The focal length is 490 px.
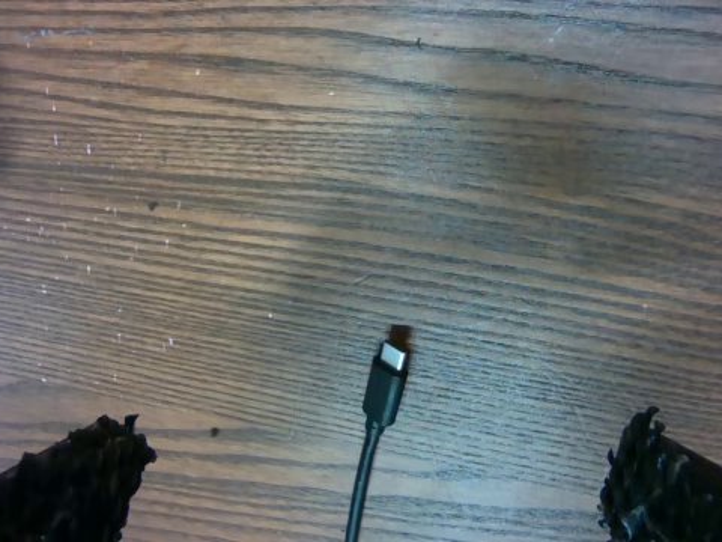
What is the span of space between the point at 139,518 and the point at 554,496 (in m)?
0.173

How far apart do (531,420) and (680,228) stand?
7.0 cm

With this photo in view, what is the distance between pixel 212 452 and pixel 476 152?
0.482 ft

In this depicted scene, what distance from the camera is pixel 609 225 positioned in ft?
0.409

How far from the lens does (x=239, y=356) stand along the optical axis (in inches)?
6.73

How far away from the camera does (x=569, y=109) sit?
119mm

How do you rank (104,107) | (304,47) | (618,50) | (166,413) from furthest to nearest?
(166,413) → (104,107) → (304,47) → (618,50)

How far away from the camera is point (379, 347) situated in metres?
0.154

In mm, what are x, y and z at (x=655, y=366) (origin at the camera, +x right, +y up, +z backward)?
(82, -27, -133)

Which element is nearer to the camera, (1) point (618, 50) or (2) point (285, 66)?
(1) point (618, 50)

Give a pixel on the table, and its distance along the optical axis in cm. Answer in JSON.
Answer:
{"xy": [582, 179], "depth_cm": 12.3}

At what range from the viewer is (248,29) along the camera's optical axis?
0.443 feet

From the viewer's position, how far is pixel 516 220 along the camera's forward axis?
131 millimetres

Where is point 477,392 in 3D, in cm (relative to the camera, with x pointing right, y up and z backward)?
(3.6, -3.8, -15.0)

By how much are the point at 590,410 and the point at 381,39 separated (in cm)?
12.0

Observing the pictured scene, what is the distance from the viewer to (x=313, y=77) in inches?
5.28

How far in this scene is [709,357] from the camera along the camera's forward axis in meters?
0.128

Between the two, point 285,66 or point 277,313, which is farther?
point 277,313
